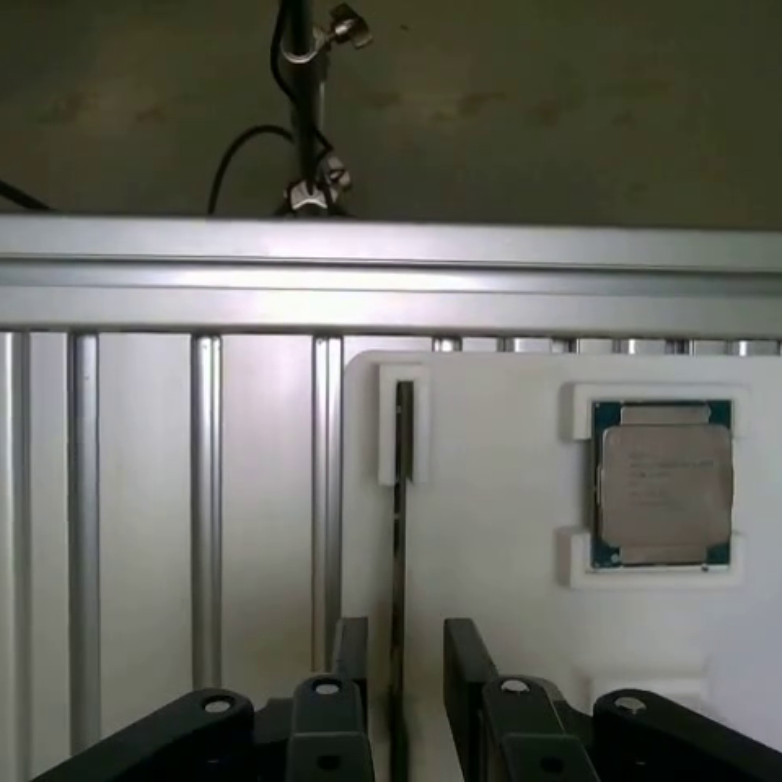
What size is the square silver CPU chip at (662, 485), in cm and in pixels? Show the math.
Real size ~ 5.0 cm
Opposite edges: (662, 403), (662, 564)
Size in pixels = 564 - 403 = 161 px
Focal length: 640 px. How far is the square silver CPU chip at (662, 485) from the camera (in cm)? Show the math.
Depth = focal length * real size / size in pixels = 640 * 5.0 / 161 = 19.9 cm
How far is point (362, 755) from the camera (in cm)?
8.0
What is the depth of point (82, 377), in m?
0.20
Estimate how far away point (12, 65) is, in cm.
101.9
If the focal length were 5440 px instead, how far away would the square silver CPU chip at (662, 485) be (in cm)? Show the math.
Depth = focal length * real size / size in pixels = 5440 * 5.0 / 161 = 168.9 cm
